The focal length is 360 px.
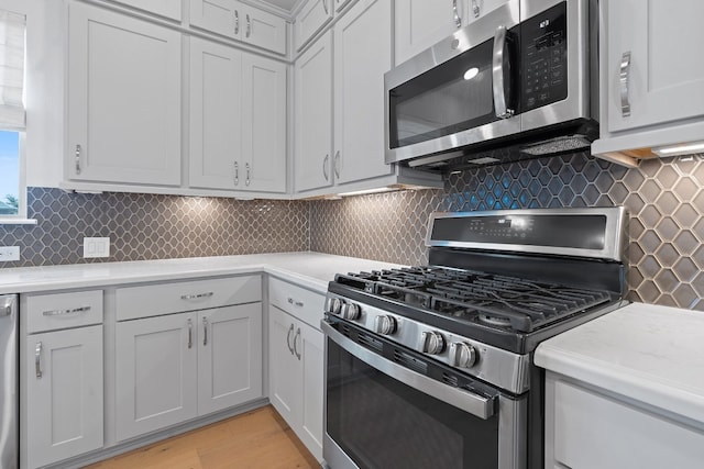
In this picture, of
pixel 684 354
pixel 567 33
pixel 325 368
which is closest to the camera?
pixel 684 354

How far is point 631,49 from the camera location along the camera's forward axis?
90cm

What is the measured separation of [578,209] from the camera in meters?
1.23

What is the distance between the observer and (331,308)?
1.40m

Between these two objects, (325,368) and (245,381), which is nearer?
(325,368)

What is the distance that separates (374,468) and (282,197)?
1.83 meters

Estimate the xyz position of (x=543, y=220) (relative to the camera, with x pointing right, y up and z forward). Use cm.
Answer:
(70, 5, 132)

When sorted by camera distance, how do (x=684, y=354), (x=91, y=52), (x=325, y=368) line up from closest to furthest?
(x=684, y=354)
(x=325, y=368)
(x=91, y=52)

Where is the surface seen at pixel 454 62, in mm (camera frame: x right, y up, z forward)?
(379, 636, 1326)

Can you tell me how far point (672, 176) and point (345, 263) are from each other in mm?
1587

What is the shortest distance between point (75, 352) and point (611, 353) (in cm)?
208

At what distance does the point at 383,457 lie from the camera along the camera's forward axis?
115 cm

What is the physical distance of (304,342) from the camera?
176cm

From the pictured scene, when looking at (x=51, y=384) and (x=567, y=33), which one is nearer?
(x=567, y=33)

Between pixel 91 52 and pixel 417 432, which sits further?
pixel 91 52

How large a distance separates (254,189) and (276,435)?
1522 millimetres

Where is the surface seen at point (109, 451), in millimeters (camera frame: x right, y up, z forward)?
(-1224, -1099, 1816)

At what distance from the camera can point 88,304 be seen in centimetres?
170

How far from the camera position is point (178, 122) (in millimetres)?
2184

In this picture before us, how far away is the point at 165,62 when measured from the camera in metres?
2.13

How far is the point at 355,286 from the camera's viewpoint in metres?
1.37

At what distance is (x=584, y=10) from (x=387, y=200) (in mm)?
1342

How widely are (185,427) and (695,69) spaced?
254 centimetres
